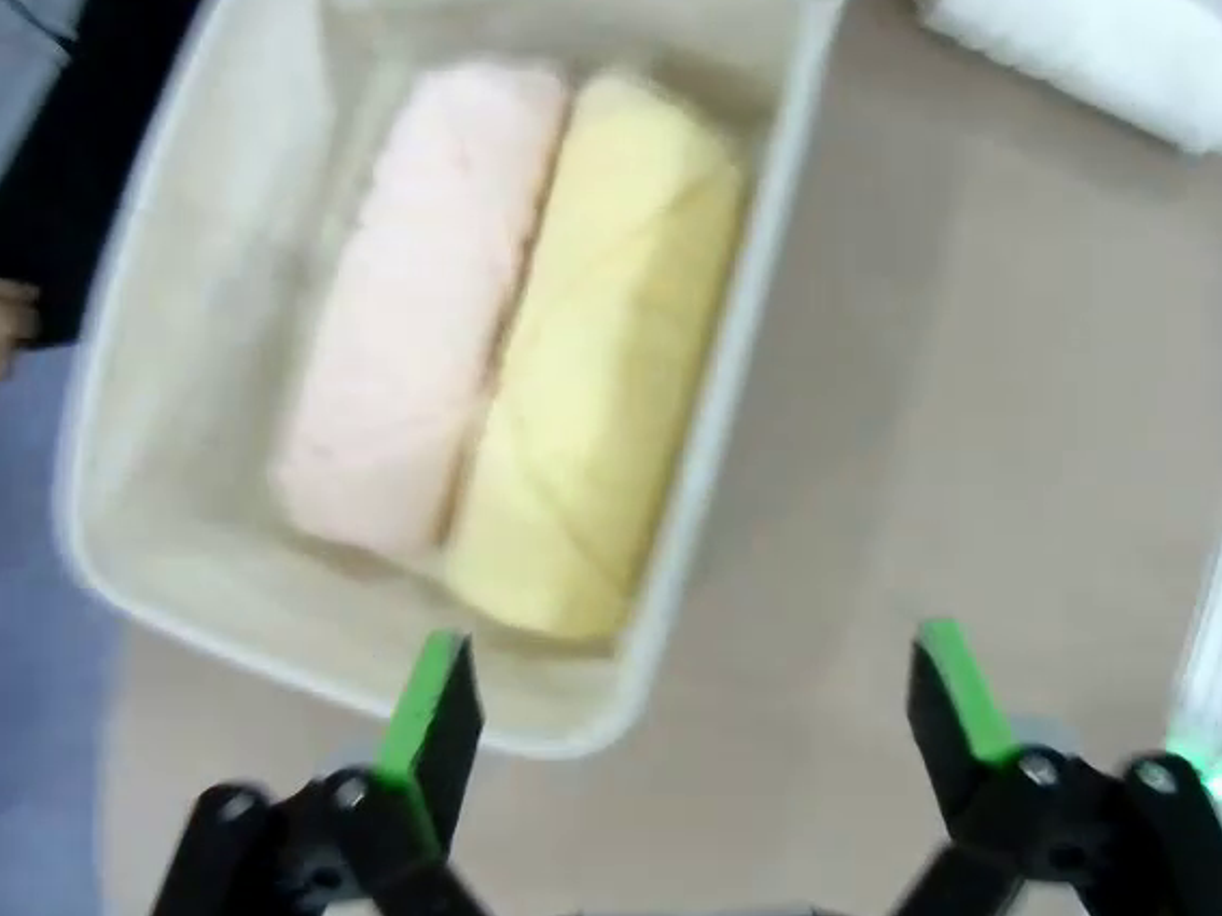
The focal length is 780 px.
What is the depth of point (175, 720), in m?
0.34
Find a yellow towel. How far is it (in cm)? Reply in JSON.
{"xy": [600, 373], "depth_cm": 29.6}
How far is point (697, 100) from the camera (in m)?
0.35
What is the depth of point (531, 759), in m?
0.36
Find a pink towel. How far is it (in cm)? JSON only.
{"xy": [417, 309], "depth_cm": 30.3}
